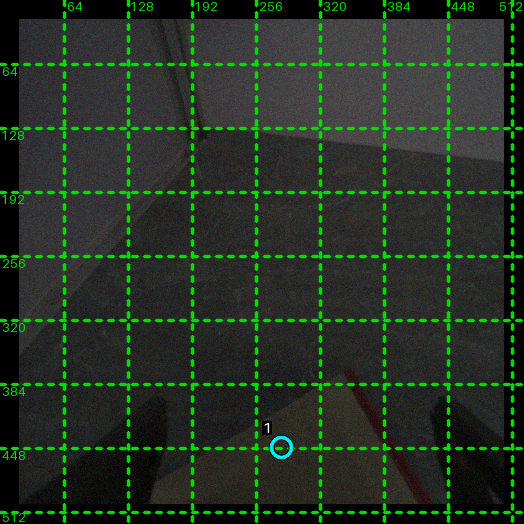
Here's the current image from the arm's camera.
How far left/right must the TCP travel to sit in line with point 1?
0.8 cm to the left
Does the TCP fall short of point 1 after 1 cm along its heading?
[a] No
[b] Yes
b
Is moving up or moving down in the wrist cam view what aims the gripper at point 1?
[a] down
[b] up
a
